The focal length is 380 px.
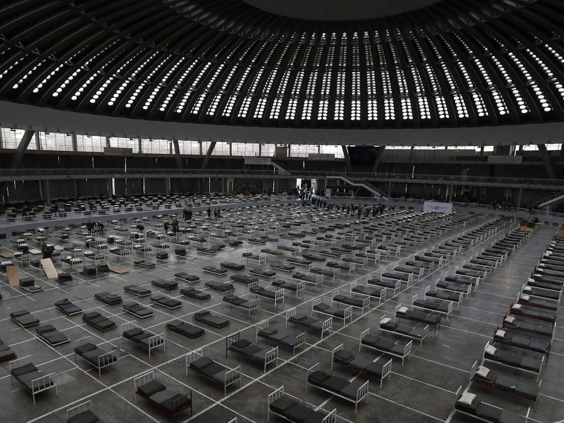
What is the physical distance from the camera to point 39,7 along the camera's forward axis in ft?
90.6

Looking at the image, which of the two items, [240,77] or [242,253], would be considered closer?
[242,253]

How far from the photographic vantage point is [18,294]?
18024 mm

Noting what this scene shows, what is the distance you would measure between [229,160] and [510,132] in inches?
1845

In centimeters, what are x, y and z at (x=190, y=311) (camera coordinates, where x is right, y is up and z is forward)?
(-391, -431, 1650)

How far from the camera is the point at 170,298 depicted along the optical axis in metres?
17.5

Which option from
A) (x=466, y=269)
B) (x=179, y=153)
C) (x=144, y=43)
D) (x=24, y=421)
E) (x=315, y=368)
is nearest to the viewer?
(x=24, y=421)

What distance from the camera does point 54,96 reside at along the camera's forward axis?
45840mm

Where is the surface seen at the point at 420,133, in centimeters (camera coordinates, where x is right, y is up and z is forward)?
(2226, 1256, 6178)

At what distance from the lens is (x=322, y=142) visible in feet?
218

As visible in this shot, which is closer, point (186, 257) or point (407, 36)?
point (186, 257)

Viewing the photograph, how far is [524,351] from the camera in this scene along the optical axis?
13.6 metres

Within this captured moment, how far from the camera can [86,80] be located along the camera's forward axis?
44.9 m

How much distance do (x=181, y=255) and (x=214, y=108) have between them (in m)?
40.6

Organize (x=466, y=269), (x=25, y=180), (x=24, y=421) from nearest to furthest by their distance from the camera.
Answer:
(x=24, y=421)
(x=466, y=269)
(x=25, y=180)

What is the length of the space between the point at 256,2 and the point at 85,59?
1839cm

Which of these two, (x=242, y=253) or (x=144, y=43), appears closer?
(x=242, y=253)

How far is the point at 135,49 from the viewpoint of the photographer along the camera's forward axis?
3994cm

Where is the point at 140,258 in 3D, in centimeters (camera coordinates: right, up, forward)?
(-923, -307, 2512)

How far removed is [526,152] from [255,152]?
46.7m

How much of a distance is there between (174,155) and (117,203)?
69.1 feet

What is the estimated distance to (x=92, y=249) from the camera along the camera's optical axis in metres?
26.1

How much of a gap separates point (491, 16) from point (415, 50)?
14.1 metres
